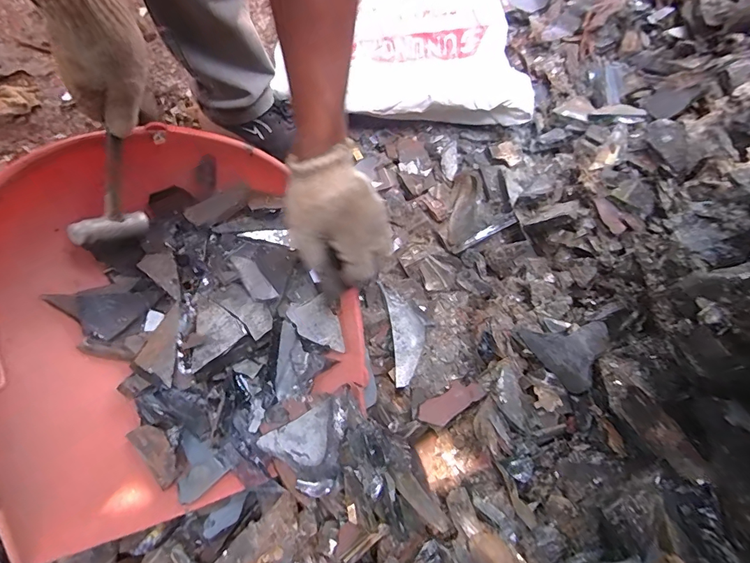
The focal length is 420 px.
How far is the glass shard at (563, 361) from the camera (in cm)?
45.7
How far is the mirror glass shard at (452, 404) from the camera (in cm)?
48.5
